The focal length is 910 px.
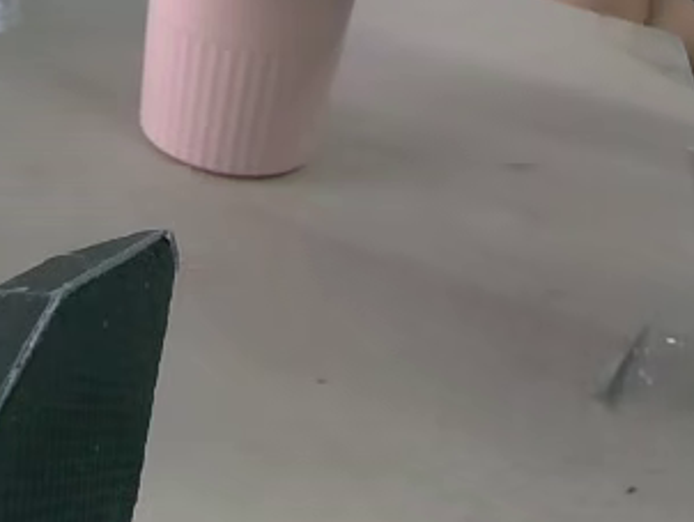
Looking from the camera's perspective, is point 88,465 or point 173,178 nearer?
point 88,465

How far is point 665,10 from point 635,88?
0.898 feet

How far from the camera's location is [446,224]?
0.365 meters

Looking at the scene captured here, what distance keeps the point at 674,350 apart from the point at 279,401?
0.150 meters

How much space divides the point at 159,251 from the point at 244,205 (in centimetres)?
24.9

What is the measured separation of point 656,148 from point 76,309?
450mm

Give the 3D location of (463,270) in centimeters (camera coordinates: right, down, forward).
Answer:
(4.4, 0.3, 34.0)

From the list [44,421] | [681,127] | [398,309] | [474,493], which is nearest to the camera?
[44,421]

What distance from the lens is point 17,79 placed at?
1.309 ft

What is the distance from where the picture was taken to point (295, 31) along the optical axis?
326 mm

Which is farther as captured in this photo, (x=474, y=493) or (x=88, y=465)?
(x=474, y=493)

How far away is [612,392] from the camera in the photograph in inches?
11.73

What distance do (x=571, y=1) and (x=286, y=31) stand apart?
50.2 cm

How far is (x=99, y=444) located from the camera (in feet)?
0.269

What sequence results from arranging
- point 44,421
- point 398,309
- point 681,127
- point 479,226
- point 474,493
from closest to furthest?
point 44,421
point 474,493
point 398,309
point 479,226
point 681,127

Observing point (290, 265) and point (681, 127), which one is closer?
point (290, 265)

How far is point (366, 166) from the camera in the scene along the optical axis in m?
0.393

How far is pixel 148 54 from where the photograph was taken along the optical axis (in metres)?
0.352

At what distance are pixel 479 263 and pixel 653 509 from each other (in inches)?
4.69

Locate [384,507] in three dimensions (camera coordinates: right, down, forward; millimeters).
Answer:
(10, 64, 242)

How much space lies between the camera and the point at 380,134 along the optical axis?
1.380 feet

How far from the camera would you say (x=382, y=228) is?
353mm

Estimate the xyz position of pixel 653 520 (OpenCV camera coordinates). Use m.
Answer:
(0.087, 0.073, 0.255)
